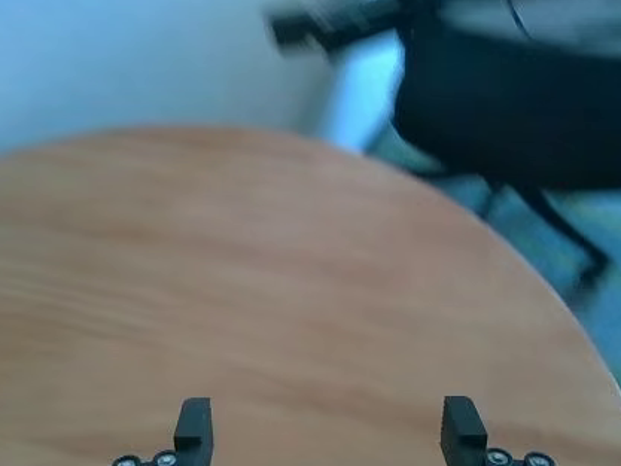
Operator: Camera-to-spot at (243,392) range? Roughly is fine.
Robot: 14 inches
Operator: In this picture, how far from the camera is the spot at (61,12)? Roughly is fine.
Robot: 22 inches
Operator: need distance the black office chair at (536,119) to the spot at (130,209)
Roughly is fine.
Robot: 33 inches
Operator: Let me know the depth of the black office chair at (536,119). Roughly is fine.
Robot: 41 inches
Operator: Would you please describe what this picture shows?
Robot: A blurry view over a bare, light-brown wooden table with a rounded edge, with two dark gripper fingers at the bottom and a black chair on a bluish-green floor behind it.
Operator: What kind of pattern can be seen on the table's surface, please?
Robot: Wood grain
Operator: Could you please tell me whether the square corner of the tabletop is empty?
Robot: The tabletop's edge is curved, not square.
